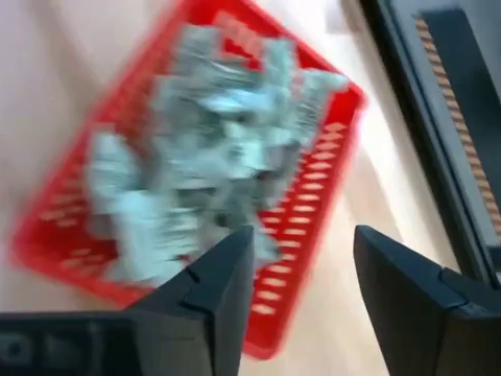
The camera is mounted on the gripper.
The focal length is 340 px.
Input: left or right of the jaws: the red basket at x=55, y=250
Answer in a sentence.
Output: For the red basket, it's left.
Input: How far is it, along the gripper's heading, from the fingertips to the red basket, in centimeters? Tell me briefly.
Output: 1.7 centimetres more.
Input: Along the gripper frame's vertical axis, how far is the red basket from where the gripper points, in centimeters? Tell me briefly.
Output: Roughly 1.3 centimetres down.
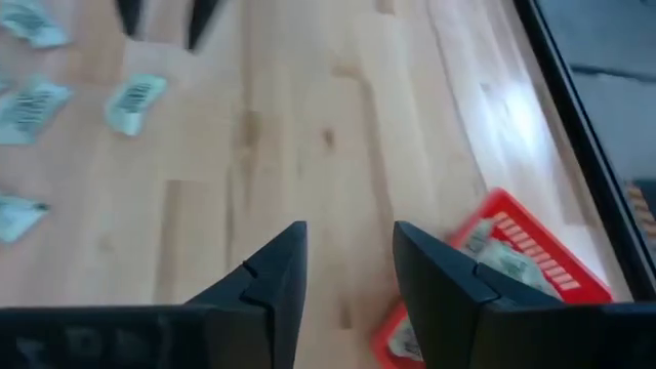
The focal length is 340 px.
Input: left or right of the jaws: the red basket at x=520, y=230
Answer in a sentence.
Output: For the red basket, it's right.
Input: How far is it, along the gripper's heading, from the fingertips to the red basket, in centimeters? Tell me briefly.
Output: 12.4 centimetres more.
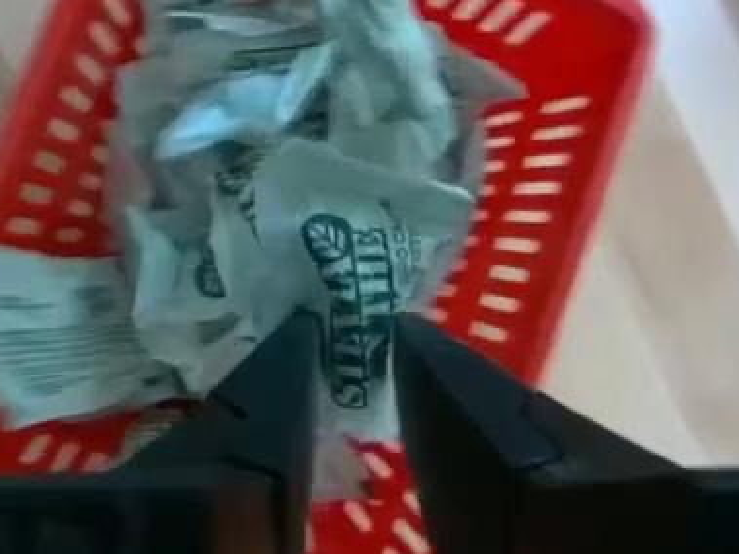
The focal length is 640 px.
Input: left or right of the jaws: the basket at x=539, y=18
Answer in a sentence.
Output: For the basket, it's right.
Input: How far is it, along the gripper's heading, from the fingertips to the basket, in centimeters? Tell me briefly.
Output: 5.4 centimetres more.
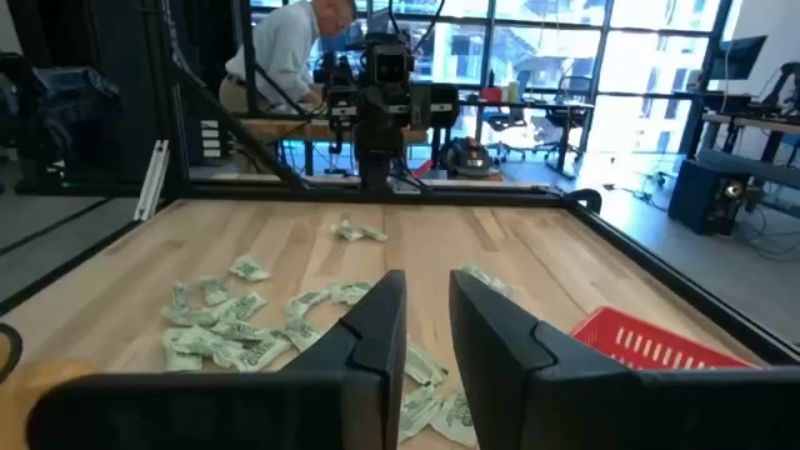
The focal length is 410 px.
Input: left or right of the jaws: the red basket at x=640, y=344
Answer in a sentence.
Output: For the red basket, it's right.
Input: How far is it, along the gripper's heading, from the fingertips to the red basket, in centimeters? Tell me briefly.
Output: 17.5 centimetres more.
